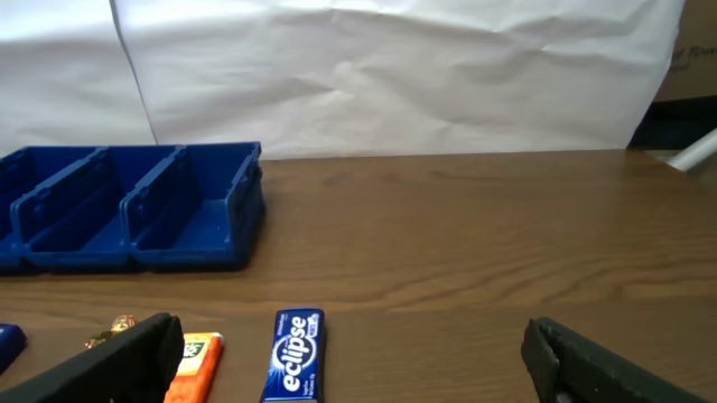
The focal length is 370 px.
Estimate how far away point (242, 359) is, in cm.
28.5
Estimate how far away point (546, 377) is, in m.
0.089
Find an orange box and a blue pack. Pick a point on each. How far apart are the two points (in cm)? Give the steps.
Orange box: pixel (191, 386), depth: about 25.1 cm
Blue pack: pixel (295, 380), depth: about 24.6 cm
Difference in the image plane: about 7.3 cm
Depth difference = 25.1 - 24.6 = 0.5 cm
Total distance = sqrt(difference in the image plane^2 + depth difference^2) = sqrt(7.3^2 + 0.5^2) = 7.3 cm
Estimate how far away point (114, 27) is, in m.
0.501
